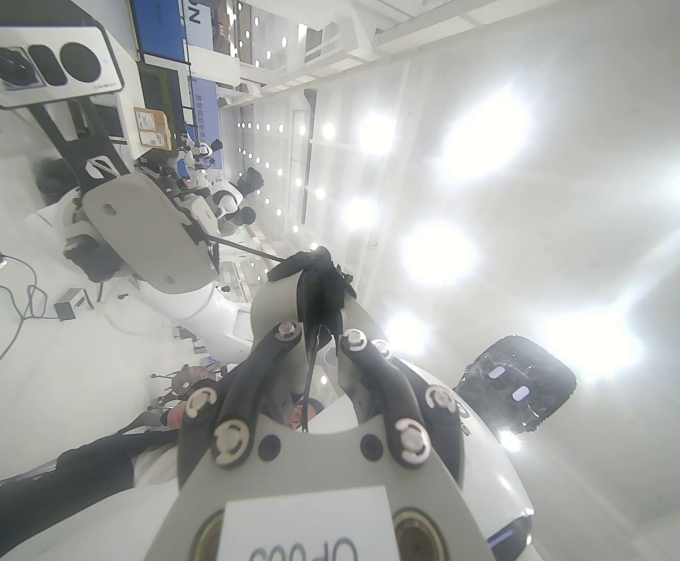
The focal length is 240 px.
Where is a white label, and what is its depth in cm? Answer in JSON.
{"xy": [348, 525], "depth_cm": 4.9}
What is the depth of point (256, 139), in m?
6.563
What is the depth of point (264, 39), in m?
5.361
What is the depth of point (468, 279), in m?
3.595
